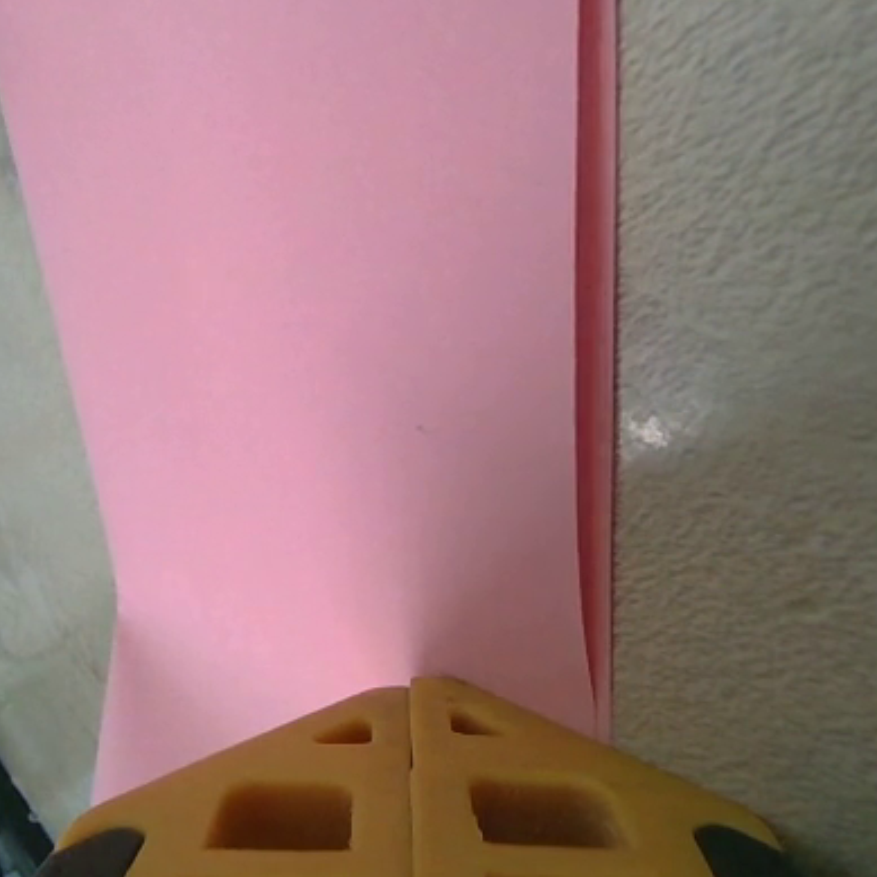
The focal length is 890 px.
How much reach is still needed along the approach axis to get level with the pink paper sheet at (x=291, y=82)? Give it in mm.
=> 6 millimetres
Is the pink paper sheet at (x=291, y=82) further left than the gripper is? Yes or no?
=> Yes
